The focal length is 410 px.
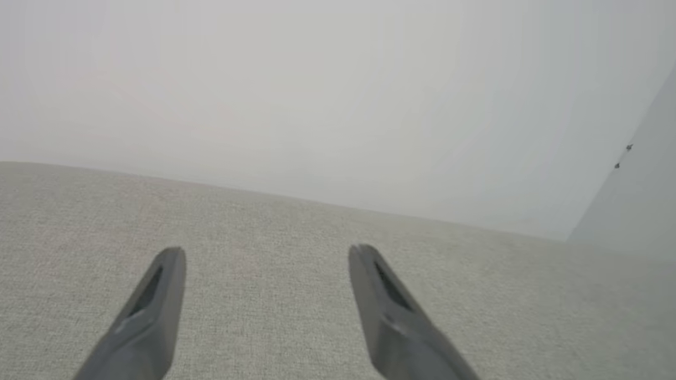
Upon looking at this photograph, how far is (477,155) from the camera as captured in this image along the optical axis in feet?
2.500

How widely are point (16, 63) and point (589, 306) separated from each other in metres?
0.749

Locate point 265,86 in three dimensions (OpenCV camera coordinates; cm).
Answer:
(-11.1, -15.7, 61.4)

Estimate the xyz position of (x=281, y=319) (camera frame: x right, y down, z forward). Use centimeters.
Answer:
(-4.1, 9.4, 29.7)

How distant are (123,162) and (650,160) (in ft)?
3.112

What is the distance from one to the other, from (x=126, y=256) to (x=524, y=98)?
26.19 inches

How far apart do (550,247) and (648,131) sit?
1.427 ft

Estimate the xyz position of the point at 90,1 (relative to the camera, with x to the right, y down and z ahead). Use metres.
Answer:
(-0.327, -0.253, 0.500)

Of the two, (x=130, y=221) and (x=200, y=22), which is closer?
(x=130, y=221)

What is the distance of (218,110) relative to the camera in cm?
61.1

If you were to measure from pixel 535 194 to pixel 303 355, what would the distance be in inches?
27.00

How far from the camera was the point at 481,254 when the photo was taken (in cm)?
48.0

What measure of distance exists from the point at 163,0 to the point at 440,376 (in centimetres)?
59.2

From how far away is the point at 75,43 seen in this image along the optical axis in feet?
1.698

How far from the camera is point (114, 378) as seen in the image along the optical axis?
0.215 feet

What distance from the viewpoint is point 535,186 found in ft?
2.701

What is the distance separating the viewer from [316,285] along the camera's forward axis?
0.345 metres

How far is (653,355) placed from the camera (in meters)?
0.391

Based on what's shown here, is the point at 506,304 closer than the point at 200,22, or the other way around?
the point at 506,304

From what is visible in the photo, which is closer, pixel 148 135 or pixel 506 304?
pixel 506 304

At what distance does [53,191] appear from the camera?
0.383 meters

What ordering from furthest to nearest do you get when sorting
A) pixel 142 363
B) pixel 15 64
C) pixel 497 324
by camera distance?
pixel 15 64 → pixel 497 324 → pixel 142 363

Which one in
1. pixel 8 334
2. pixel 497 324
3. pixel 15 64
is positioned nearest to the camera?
pixel 8 334
